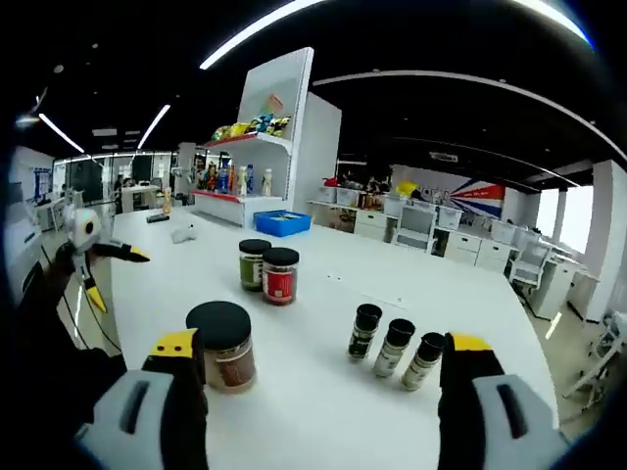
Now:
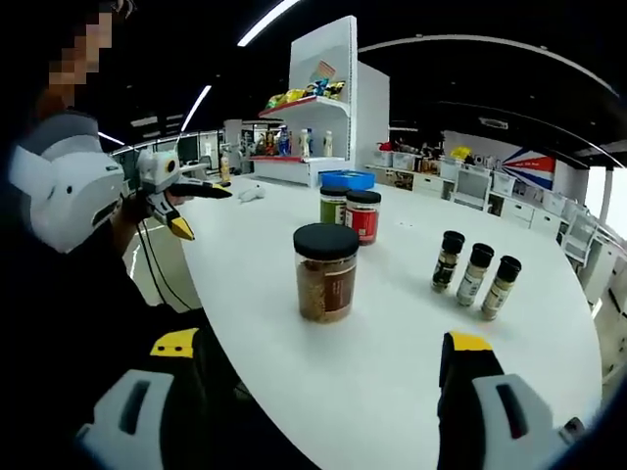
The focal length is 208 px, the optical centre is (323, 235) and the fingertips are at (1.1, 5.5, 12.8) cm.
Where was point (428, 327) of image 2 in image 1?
[337, 404]
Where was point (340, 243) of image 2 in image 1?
[229, 331]
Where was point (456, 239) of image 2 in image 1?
[370, 315]
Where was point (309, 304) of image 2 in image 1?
[211, 378]
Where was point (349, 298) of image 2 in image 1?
[250, 375]
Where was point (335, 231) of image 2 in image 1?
[224, 318]
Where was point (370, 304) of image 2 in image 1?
[278, 376]
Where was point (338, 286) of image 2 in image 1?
[233, 369]
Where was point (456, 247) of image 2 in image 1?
[370, 324]
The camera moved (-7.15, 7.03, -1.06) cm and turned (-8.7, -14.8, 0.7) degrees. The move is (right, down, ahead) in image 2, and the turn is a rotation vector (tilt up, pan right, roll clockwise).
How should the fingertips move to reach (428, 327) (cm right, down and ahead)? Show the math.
Match in image 1: (337, 404)
Lens distortion: too large to triangulate
Depth ~ 25.8 cm
Right of the camera ~ 15.6 cm
Down from the camera ~ 13.8 cm
From the fingertips = (right, down, depth) - fingertips = (15.6, 13.8, 25.8) - (1.1, 5.5, 12.8) = (14.5, 8.3, 13.0) cm
Between the fingers? no
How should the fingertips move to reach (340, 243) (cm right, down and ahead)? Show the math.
Match in image 1: (229, 331)
Lens distortion: too large to triangulate
Depth ~ 24.3 cm
Right of the camera = (x - centre x) * depth / focal length = (340 - 323) * 24.3 / 208 = 2.0 cm
Down from the camera = (y - centre y) * depth / focal length = (243 - 235) * 24.3 / 208 = 0.9 cm
From the fingertips = (right, down, depth) - fingertips = (2.0, 0.9, 24.3) - (1.1, 5.5, 12.8) = (0.9, -4.6, 11.5) cm
Between the fingers? no
